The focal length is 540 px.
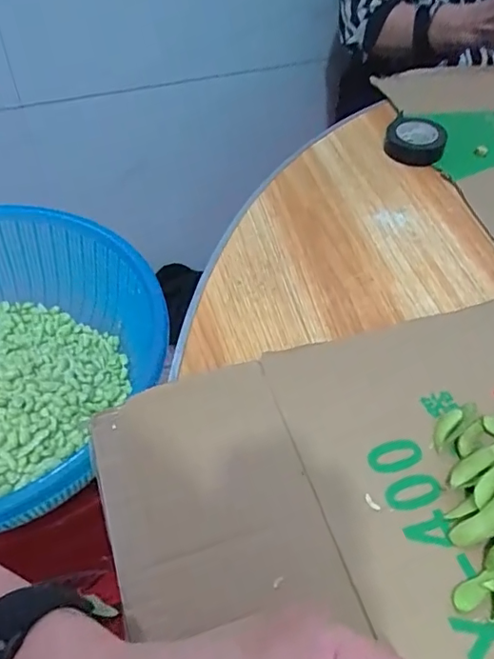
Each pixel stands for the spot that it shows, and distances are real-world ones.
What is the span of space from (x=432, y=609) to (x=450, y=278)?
0.262m

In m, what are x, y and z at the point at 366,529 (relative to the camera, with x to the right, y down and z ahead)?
(0.068, 0.113, 0.305)

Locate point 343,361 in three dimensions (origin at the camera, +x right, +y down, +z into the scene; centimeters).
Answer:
(6.6, 2.2, 36.9)

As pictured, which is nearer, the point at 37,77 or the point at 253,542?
the point at 253,542

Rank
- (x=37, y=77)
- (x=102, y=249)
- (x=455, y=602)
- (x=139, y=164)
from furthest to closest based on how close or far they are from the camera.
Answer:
(x=139, y=164), (x=37, y=77), (x=102, y=249), (x=455, y=602)

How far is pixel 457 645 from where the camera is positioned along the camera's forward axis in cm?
26.8

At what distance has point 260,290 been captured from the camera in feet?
1.392

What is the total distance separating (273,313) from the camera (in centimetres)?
41.3

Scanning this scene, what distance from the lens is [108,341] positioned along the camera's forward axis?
27.48 inches

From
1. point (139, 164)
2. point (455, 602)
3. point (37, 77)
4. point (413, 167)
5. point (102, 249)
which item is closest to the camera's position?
point (455, 602)

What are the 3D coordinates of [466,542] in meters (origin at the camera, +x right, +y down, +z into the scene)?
(0.121, 0.117, 0.295)

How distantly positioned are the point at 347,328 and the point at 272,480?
13.9 centimetres

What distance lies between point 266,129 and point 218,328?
918 millimetres

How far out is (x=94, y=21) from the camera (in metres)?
0.718

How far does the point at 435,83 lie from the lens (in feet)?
2.170

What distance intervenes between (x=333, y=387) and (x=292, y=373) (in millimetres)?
29

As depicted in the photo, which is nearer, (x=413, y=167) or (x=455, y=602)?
(x=455, y=602)

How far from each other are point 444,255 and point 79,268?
44.7 cm

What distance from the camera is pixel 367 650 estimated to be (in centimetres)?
20.0

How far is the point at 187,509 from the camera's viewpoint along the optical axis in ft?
0.992

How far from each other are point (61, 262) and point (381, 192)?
0.412 meters

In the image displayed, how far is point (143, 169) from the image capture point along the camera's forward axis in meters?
1.194

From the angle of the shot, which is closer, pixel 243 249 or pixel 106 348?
pixel 243 249
